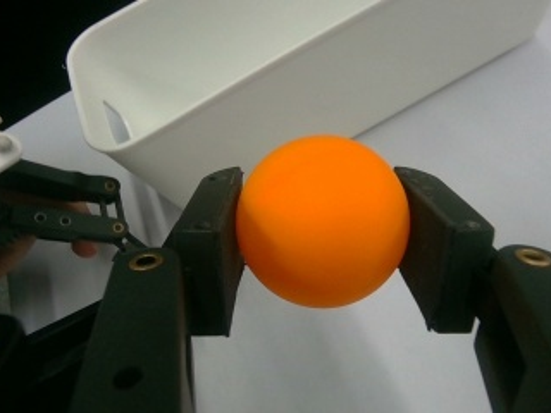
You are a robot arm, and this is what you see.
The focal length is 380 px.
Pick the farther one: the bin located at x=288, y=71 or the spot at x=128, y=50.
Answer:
spot at x=128, y=50
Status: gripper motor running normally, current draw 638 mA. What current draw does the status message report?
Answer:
638 mA
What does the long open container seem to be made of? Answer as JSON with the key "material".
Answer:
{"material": "plastic"}
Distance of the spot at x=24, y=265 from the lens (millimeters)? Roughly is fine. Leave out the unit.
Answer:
283
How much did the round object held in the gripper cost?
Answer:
The photo doesn't show what it cost, so I can't tell.
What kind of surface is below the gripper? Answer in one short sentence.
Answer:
It is a plain, smooth, pale surface.
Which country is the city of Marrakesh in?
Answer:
Morocco
